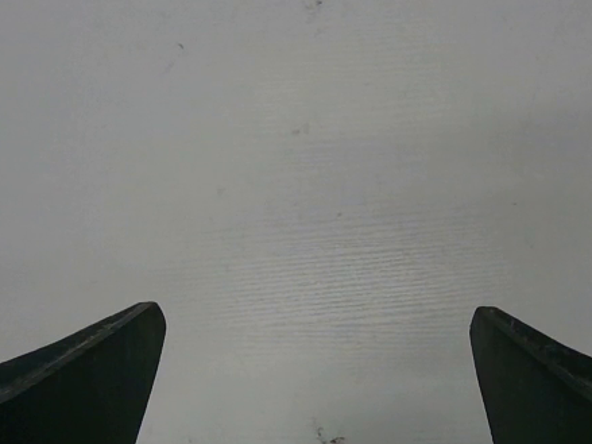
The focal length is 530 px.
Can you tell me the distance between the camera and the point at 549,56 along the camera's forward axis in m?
0.317

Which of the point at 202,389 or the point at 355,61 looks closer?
the point at 202,389

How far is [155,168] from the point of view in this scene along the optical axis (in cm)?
34.4

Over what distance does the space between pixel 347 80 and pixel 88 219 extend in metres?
0.185

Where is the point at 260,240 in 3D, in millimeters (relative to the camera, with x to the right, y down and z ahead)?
(-21, 12, 320)

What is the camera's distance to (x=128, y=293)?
326 mm

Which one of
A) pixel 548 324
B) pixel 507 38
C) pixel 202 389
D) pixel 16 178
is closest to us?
pixel 548 324

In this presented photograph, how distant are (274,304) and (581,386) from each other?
235mm

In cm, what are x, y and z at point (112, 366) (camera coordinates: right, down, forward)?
(-4.1, 3.3, 12.0)

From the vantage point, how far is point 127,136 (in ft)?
1.157

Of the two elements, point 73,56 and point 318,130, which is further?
point 73,56

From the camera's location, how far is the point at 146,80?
360 mm

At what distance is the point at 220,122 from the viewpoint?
0.344m

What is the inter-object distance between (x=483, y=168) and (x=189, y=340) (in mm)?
202

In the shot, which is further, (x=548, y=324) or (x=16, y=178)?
(x=16, y=178)

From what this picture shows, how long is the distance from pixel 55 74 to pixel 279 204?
18.3cm

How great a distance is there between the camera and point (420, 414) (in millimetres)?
280

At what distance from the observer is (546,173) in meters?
0.300

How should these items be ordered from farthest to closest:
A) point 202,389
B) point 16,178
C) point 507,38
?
point 16,178 → point 507,38 → point 202,389

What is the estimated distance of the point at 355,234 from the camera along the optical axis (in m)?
0.311

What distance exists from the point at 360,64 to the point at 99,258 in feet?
0.669

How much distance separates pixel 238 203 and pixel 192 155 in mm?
44

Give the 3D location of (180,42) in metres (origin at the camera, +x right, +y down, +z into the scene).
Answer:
(-0.076, -0.119, 0.363)
